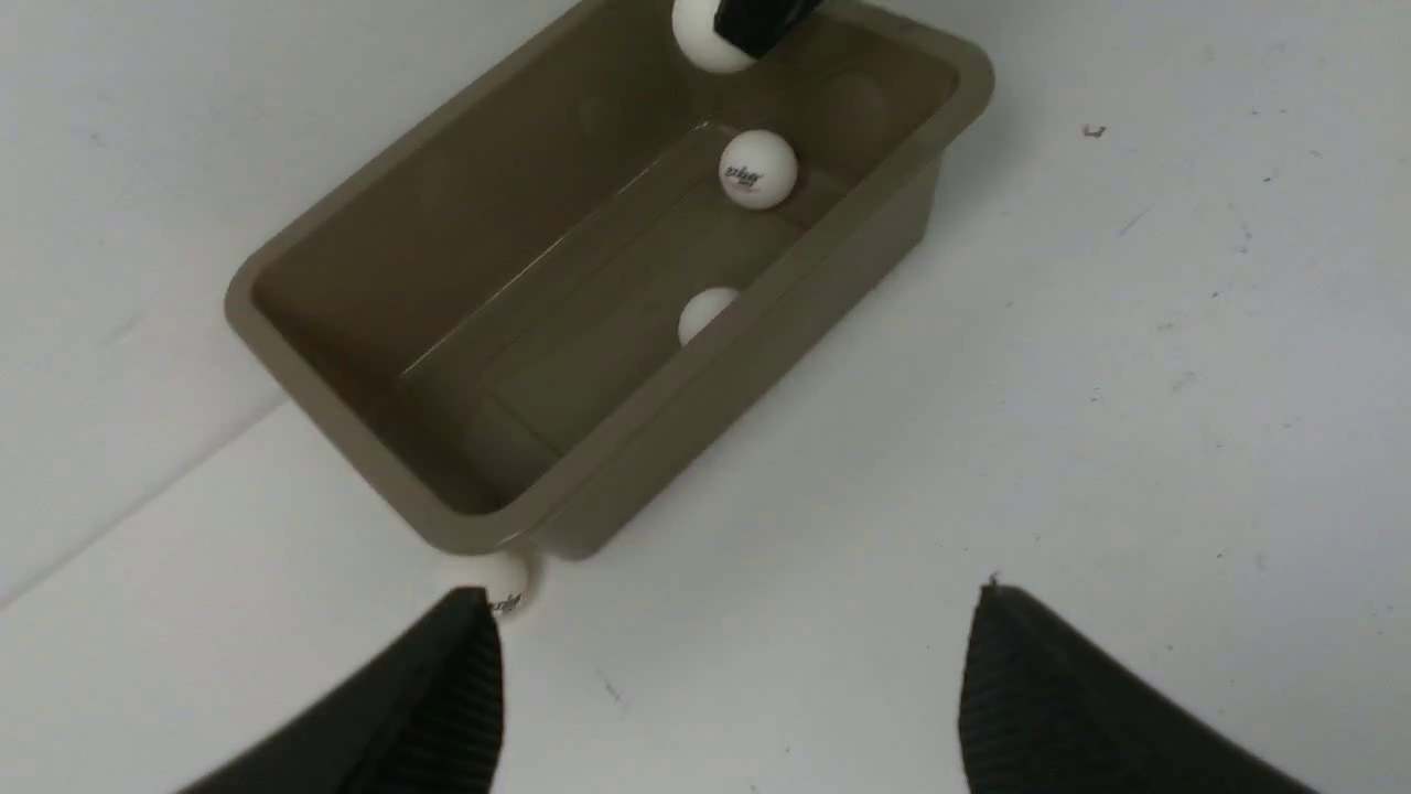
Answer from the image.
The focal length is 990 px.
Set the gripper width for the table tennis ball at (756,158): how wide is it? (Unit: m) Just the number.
0.040
